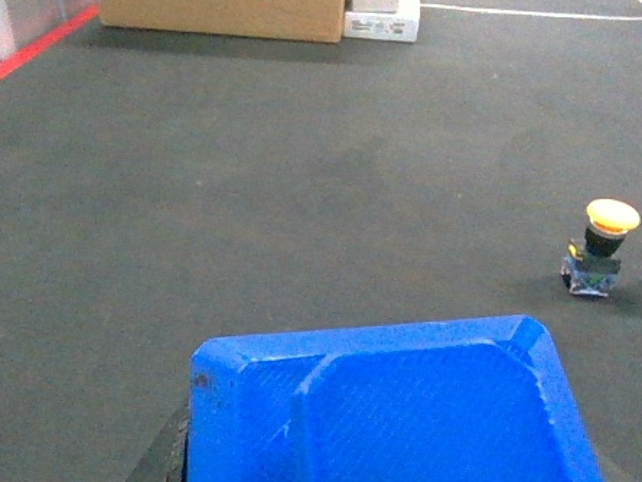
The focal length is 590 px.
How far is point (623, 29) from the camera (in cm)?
124.2
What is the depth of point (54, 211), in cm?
58.5
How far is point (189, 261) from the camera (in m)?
0.522
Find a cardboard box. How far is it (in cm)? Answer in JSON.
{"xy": [362, 25], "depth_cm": 108.6}
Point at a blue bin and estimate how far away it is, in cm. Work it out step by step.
Pixel: (410, 462)
Endpoints: (189, 459), (593, 459)
Size in pixels = 593 - 189 = 404 px
Actual size ≈ 4.6 cm
Depth = focal length × actual size / size in pixels = 590 × 4.6 / 404 = 6.7 cm
